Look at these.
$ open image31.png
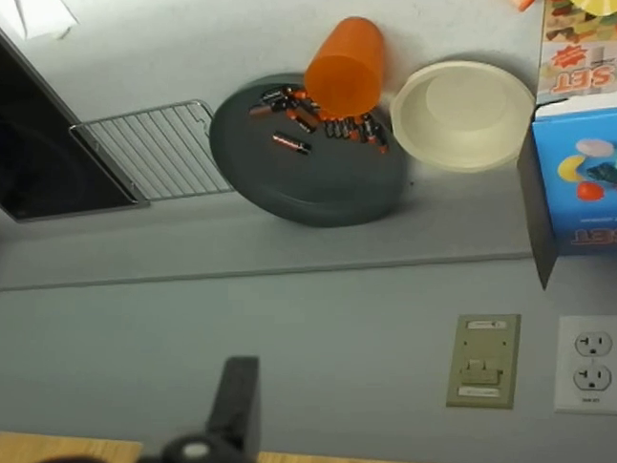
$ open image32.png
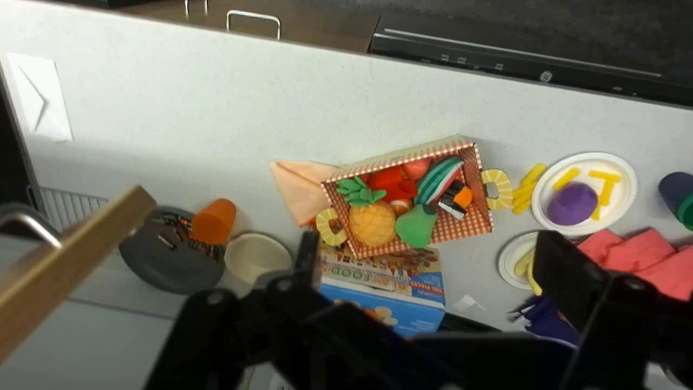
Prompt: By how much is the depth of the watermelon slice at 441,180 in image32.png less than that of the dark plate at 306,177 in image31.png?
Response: 8.8 inches

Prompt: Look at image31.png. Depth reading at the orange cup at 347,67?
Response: 27.0 inches

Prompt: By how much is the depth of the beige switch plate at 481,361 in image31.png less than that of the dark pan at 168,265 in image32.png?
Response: 7.5 inches

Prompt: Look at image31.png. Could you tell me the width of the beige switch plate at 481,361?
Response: 2.7 inches

